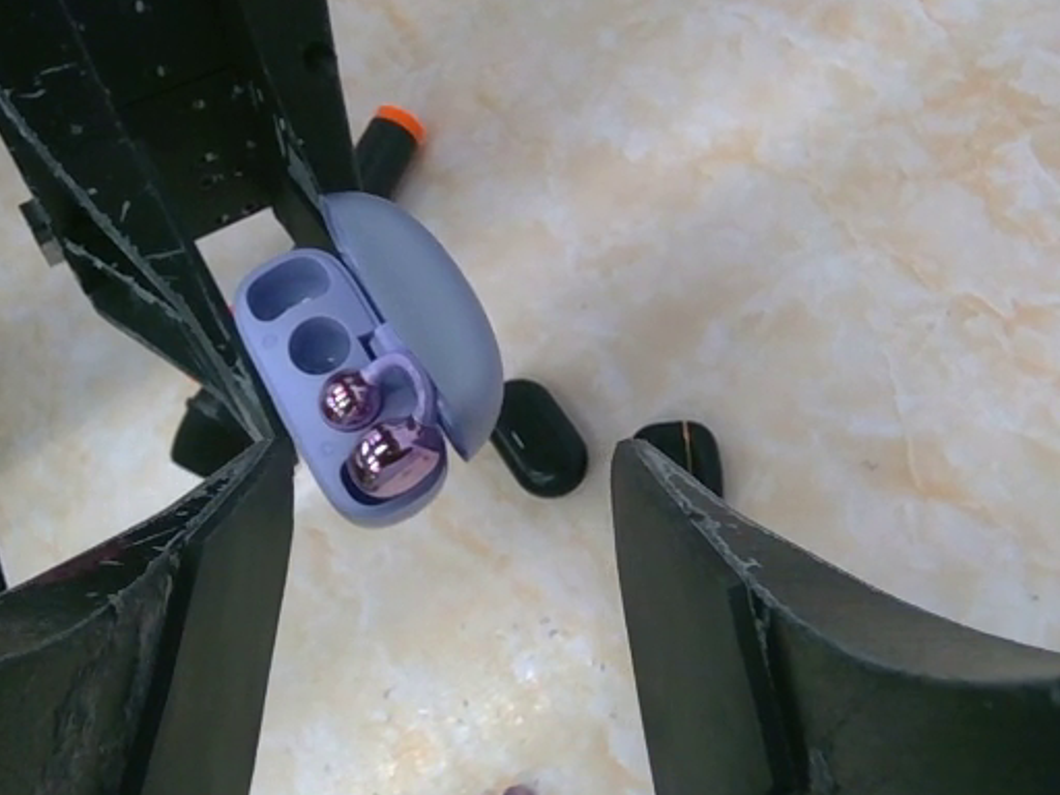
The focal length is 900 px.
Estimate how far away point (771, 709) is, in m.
0.073
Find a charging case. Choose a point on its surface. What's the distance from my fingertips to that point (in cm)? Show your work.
Where the fingertips would meet: pixel (453, 459), depth ≈ 14.9 cm
Charging case: pixel (338, 309), depth ≈ 19.0 cm
Ahead = object depth − fingertip depth = 19.0 − 14.9 = 4.1 cm
Right of the fingertips ≈ -2.5 cm
Down from the fingertips ≈ -2.6 cm
Total distance = √(ahead² + right² + down²) = √(4.1² + (-2.5)² + (-2.6)²) = 5.5 cm
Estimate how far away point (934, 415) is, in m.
0.431
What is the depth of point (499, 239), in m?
0.522
